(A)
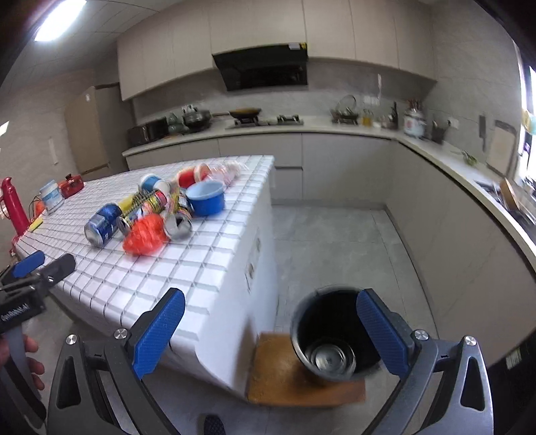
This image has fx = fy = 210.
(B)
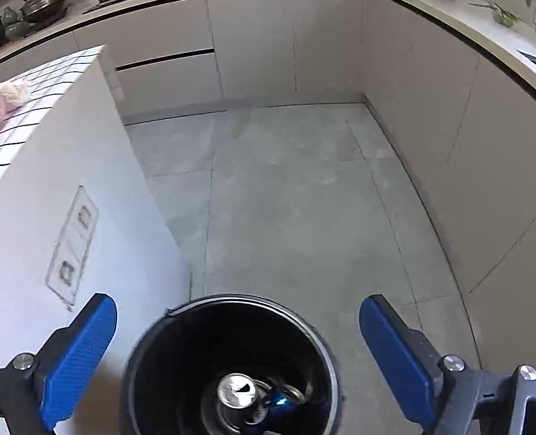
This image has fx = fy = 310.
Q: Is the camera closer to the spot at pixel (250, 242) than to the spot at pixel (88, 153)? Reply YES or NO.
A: NO
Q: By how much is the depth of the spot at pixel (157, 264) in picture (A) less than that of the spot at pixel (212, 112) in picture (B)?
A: 1517 mm
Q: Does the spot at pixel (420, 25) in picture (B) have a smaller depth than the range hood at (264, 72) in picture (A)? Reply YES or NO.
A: YES
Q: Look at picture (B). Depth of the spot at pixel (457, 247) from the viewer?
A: 1005 mm
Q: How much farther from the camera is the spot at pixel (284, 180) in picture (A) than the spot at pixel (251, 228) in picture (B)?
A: 674 mm
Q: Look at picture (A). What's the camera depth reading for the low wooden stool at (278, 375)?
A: 511 mm
